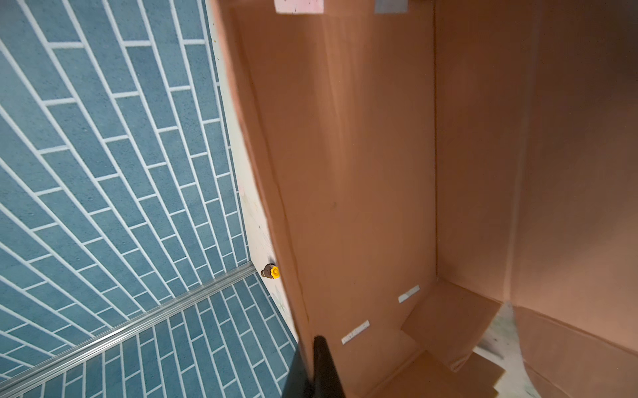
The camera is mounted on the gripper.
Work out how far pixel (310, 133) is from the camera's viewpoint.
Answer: roughly 8.9 cm
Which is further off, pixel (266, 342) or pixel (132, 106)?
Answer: pixel (266, 342)
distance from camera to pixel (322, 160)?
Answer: roughly 9.5 cm
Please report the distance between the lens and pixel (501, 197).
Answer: roughly 10.9 cm
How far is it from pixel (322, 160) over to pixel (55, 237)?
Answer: roughly 60.3 cm
